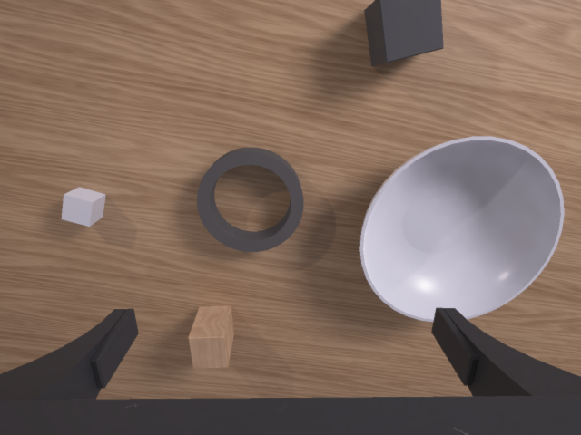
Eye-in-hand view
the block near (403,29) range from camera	24.4 cm.
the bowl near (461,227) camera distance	34.9 cm.
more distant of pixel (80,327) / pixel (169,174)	Pixel (80,327).
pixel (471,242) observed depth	35.4 cm.
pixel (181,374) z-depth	41.4 cm.
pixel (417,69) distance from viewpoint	29.5 cm.
